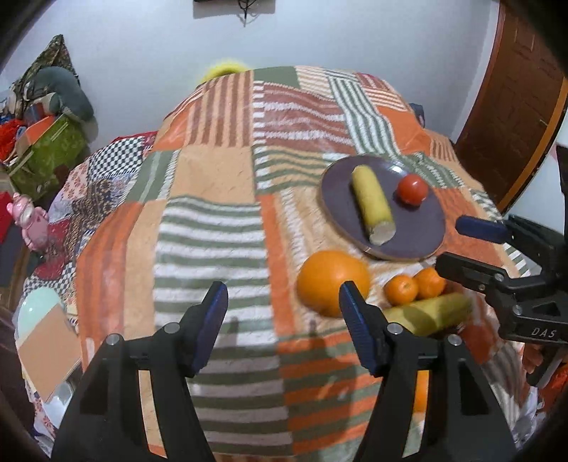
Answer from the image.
Input: The surface at 315,189 farther than the surface at 223,409 by? In cm, please. Leave out the unit.
Output: 16.0
Input: What's the depth to the surface at 333,307? In cm, please. Leave out the unit.
Output: 17.5
Input: Quick one: the surface at 151,79 or the surface at 236,193, which is farther out from the camera?
Output: surface at 151,79
Input: Tell me how far it is between the surface at 223,409 and the surface at 323,203. In cm, please. Leave out the unit.
Output: 24.8
Input: Give the depth of the surface at 322,92 relative to the camera. In cm, please. Leave out the unit.
Output: 44.8
Input: Camera distance of the surface at 323,203? In cm, please. Leave out the unit.
Output: 26.5
